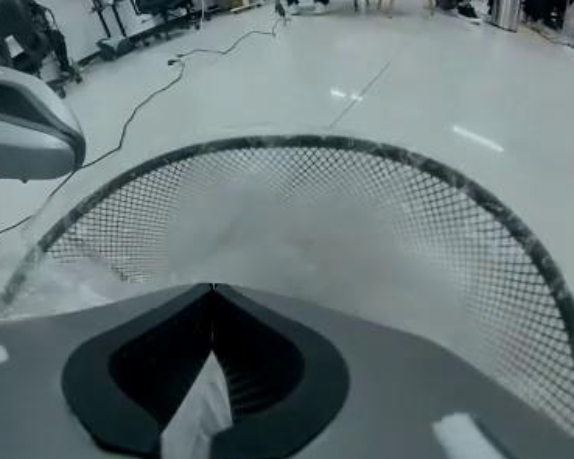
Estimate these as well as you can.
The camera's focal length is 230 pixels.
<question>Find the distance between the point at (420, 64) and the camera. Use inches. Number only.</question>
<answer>30.3</answer>
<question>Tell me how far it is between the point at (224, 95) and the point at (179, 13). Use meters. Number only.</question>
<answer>3.106</answer>
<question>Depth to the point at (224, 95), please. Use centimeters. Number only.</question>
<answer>71.7</answer>
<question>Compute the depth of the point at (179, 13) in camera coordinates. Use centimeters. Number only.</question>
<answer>214.3</answer>
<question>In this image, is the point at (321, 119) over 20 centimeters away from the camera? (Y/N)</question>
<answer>Y</answer>
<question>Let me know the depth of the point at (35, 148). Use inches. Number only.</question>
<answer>2.8</answer>
